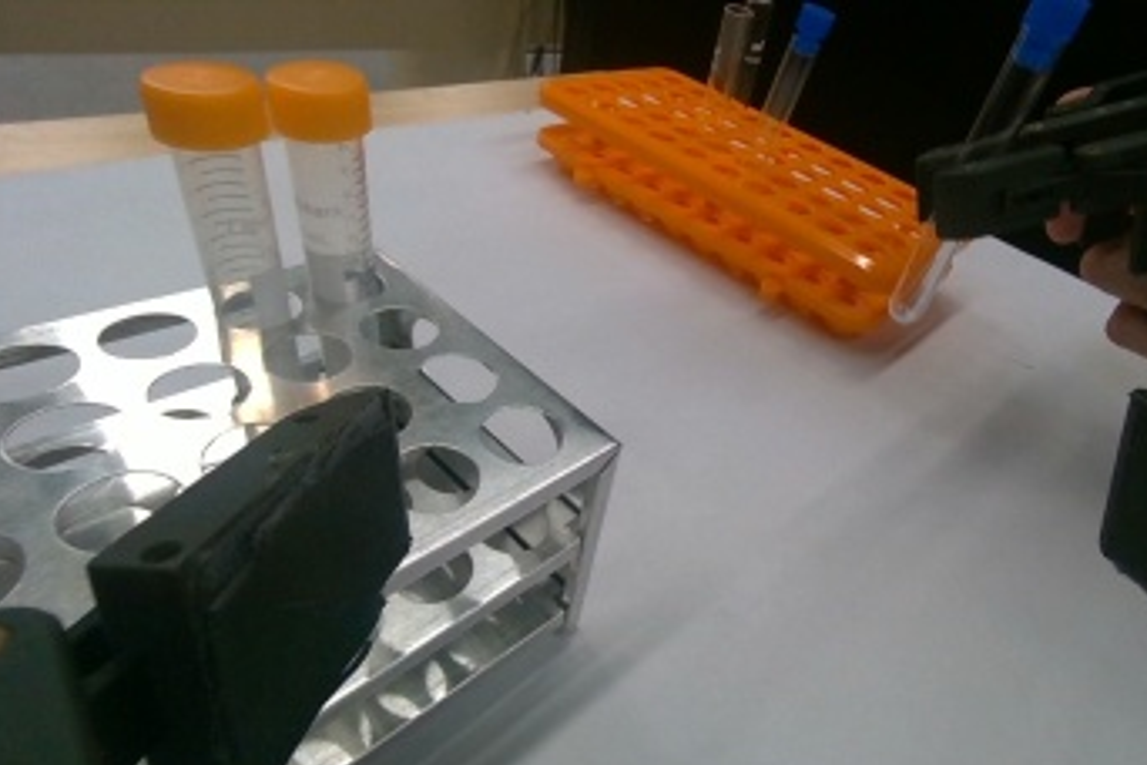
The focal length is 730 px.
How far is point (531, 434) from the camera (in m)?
0.184
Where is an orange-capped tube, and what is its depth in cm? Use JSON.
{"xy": [320, 95], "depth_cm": 15.3}
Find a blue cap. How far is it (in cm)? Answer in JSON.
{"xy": [1041, 41], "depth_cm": 22.6}
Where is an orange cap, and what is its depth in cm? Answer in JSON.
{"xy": [206, 109], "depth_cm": 13.9}
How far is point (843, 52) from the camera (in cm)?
116.3
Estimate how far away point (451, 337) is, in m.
0.185
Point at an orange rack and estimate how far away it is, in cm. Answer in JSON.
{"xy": [779, 206], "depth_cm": 36.7}
